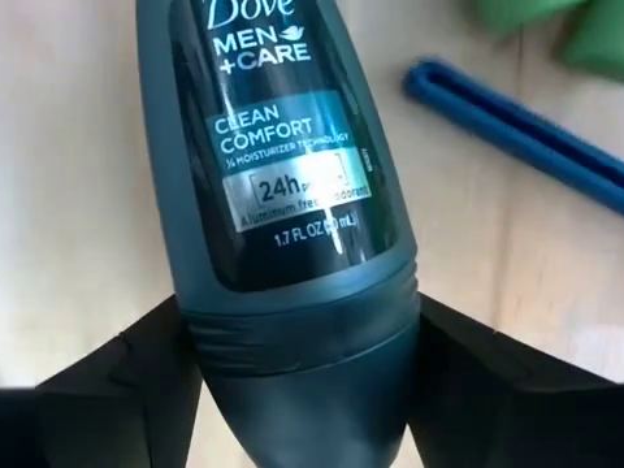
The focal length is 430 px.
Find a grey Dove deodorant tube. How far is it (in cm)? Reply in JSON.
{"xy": [284, 170], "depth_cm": 6.6}
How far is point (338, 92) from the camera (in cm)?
6.9
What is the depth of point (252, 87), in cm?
6.6
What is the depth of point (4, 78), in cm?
13.2
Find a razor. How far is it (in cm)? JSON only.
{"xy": [537, 144], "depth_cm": 11.1}
